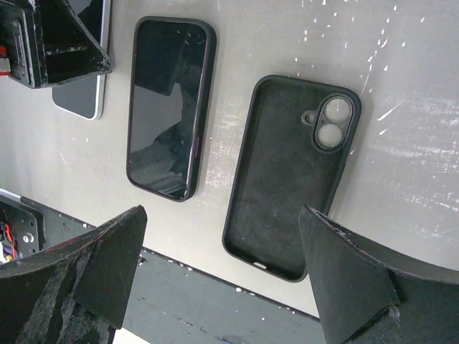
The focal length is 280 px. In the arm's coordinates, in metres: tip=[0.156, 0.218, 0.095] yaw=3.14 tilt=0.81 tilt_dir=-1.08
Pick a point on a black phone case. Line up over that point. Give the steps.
Black phone case: pixel (285, 173)
Where the gripper would land: (270, 183)
Gap right in the picture ≈ 0.012 m
Gap up in the picture ≈ 0.008 m
Picture right, in the arm's axes = (cos(yaw), sin(yaw)) = (cos(3.14), sin(3.14)) = (-1.000, 0.002)
Picture up, in the arm's axes = (-sin(yaw), cos(yaw)) = (-0.002, -1.000)
Move = gap right * picture right + gap up * picture up = 0.012 * (-1.000, 0.002) + 0.008 * (-0.002, -1.000) = (-0.012, -0.008) m
New position = tip + move = (0.156, 0.218) + (-0.012, -0.008) = (0.144, 0.210) m
Distance to move = sqrt((-0.012)^2 + (-0.008)^2) = 0.014 m
Already lined up (within 0.02 m)? 0.014 < 0.02, so yes
